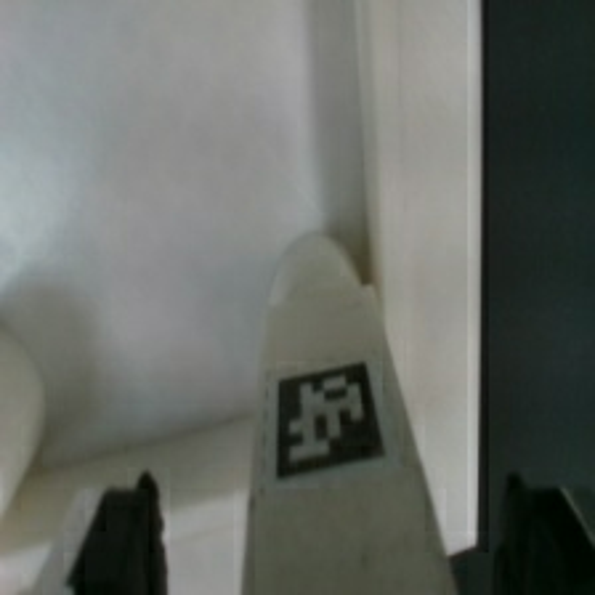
The range from the camera to the spot at pixel (389, 91) is 10.7 centimetres.
Comparing how far the leg near (330, 399) and the spot at pixel (176, 70) are from the camera, the farther is the spot at pixel (176, 70).
The depth of the spot at pixel (264, 243) is 14.2 centimetres.
From the viewpoint of this photo, the spot at pixel (115, 96) is 13.2 centimetres away.
The spot at pixel (3, 83) lies at roughly 13.0 centimetres from the camera.
